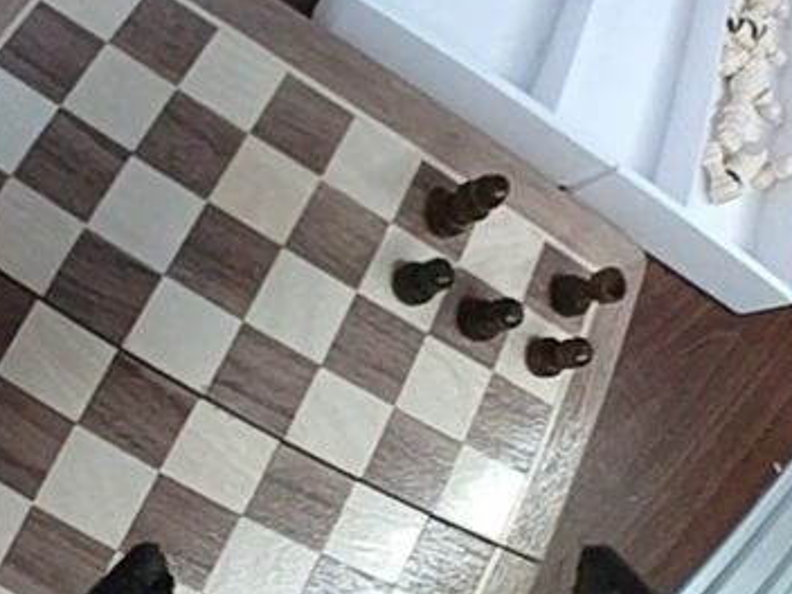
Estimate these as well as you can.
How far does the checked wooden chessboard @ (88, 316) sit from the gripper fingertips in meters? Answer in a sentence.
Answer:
The checked wooden chessboard is 0.165 m away.
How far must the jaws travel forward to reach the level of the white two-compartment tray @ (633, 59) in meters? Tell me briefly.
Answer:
Around 0.312 m to go.
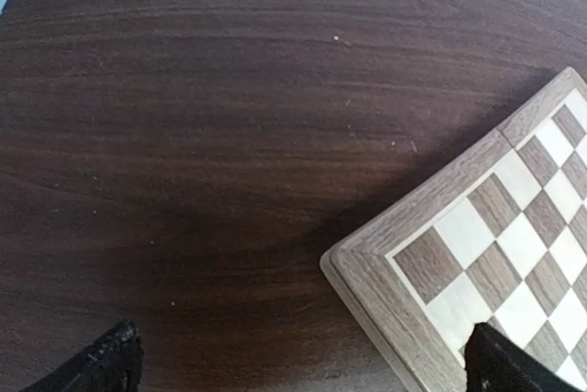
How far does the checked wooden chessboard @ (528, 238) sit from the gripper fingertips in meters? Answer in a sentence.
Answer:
The checked wooden chessboard is 0.174 m away.
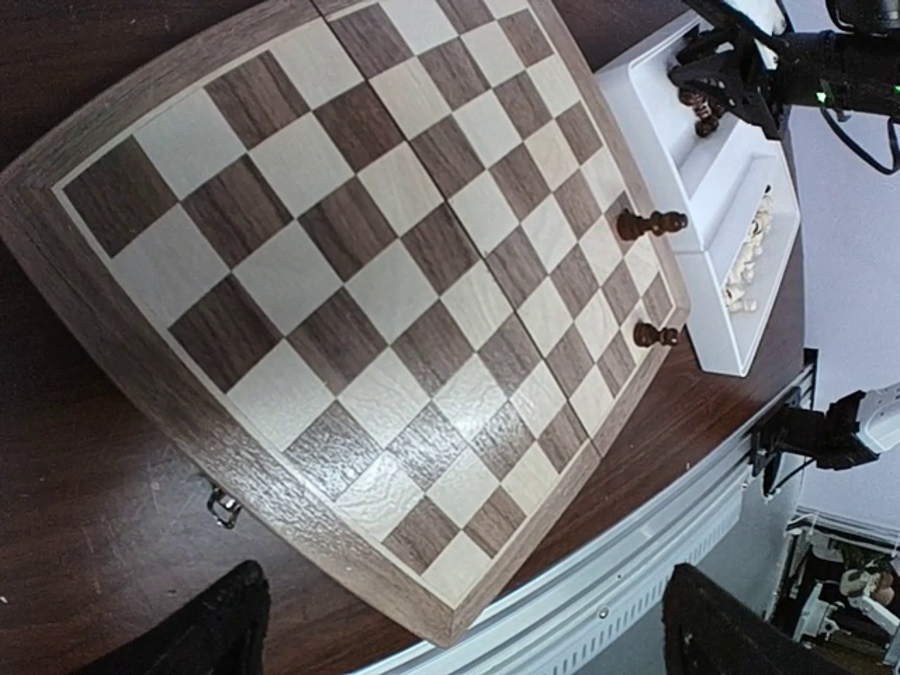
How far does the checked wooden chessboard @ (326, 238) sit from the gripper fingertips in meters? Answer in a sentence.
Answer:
The checked wooden chessboard is 0.130 m away.
